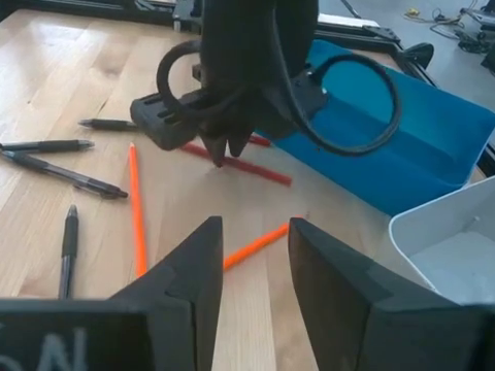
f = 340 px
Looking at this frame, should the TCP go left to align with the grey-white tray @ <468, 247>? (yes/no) No
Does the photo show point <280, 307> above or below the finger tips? Below
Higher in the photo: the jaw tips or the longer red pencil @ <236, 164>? The longer red pencil @ <236, 164>
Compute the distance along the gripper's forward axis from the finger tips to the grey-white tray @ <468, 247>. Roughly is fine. 19 centimetres
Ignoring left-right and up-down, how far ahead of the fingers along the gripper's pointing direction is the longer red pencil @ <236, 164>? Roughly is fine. 26 centimetres
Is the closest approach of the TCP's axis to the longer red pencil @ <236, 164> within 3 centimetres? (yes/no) No
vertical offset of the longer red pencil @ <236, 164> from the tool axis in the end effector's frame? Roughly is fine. 5 centimetres down
